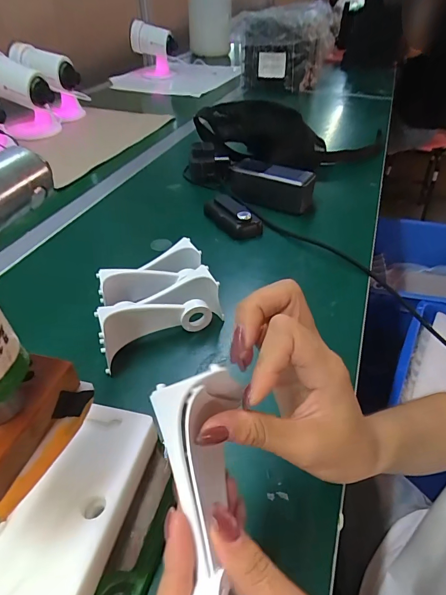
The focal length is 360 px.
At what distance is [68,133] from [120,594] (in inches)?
40.05

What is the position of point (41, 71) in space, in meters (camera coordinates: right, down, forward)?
(-0.411, -0.507, 0.897)

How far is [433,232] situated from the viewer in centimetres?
114.6

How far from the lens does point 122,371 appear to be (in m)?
0.357

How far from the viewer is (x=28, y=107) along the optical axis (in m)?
0.867

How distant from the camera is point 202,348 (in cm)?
38.0

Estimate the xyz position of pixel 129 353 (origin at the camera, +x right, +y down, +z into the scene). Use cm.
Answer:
(-9.6, 5.9, 37.5)

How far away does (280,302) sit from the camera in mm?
195

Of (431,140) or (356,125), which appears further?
(431,140)

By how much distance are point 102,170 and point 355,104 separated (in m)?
0.736

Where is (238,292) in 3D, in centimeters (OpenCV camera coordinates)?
(2.0, -0.5, 46.1)

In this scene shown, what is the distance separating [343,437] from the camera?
188mm

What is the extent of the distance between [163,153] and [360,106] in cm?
61.6

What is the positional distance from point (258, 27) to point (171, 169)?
67.7cm

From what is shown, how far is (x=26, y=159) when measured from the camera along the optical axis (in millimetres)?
193

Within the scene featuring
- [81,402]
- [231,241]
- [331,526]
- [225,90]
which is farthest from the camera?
[225,90]

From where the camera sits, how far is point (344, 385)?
18.6 cm

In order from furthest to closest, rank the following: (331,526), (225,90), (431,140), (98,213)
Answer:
(431,140), (225,90), (98,213), (331,526)

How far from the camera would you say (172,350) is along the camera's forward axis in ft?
1.242

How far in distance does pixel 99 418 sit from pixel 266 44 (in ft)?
3.828

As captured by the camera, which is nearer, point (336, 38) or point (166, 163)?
point (166, 163)

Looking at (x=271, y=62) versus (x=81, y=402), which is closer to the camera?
(x=81, y=402)

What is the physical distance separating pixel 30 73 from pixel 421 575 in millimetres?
1121
